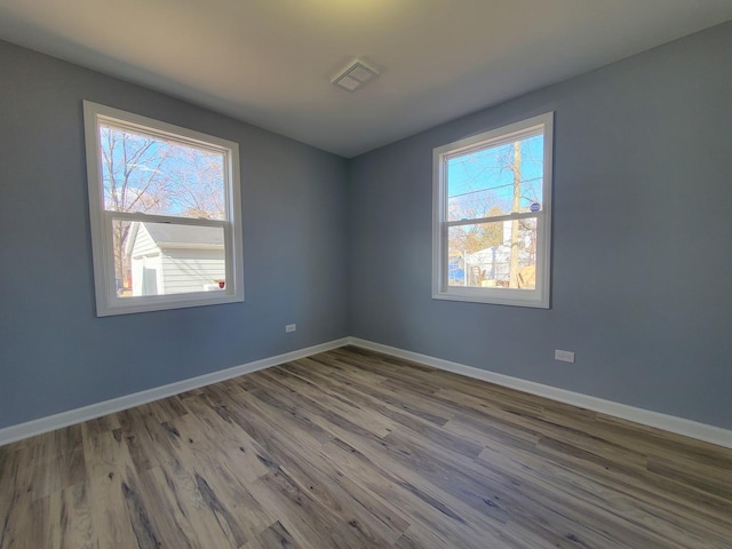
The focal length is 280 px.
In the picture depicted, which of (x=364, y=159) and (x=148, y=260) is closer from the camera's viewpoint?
(x=148, y=260)

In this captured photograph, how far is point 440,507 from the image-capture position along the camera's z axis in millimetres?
1381

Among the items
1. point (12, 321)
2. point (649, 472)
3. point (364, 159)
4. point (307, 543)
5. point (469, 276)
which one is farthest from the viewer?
point (364, 159)

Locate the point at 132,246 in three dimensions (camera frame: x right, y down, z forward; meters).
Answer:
(-2.03, -0.24, 2.40)

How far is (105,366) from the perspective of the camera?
2.24 meters

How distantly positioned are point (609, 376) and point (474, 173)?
7.20 ft

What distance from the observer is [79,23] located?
1752mm

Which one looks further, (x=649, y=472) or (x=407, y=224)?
(x=407, y=224)

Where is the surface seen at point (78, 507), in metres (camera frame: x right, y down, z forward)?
(-1.44, 1.17, 1.38)

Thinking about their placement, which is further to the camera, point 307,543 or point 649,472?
point 649,472

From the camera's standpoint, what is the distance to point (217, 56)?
2.05 m

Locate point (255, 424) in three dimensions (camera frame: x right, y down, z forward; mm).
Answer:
(-838, 1143, 2098)

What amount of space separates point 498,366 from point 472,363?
0.84ft

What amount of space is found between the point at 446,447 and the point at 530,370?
127 centimetres

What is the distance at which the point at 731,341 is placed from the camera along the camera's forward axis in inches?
70.7

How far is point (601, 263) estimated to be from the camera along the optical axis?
7.29 feet

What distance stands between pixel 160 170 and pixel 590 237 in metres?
3.81

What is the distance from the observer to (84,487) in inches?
59.3

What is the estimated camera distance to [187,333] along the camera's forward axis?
8.77 feet

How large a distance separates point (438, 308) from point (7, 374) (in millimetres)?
3557

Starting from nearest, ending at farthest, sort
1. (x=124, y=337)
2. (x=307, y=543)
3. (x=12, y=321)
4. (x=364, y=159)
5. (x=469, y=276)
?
1. (x=307, y=543)
2. (x=12, y=321)
3. (x=124, y=337)
4. (x=469, y=276)
5. (x=364, y=159)

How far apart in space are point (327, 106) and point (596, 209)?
8.41ft

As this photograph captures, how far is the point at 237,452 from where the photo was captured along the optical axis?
5.88 feet
